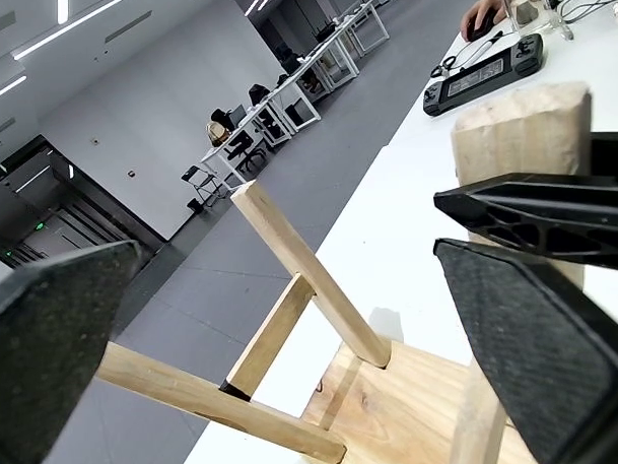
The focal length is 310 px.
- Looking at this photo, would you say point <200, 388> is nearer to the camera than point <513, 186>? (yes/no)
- No.
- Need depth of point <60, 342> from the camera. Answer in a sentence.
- In camera coordinates, point <60, 342> has a depth of 0.059 meters.
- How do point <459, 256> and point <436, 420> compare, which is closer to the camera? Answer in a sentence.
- Of point <436, 420> and point <459, 256>, the one nearer the lens is point <459, 256>.
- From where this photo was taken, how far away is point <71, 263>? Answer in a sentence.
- The range from the camera to point <71, 263> is 0.066 meters.
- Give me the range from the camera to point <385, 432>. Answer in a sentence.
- Relative to the camera, point <385, 432> sits at a depth of 0.264 meters.
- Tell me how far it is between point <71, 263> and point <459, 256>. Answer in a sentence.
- Going straight from point <71, 263> to point <459, 256> covers 0.093 meters.
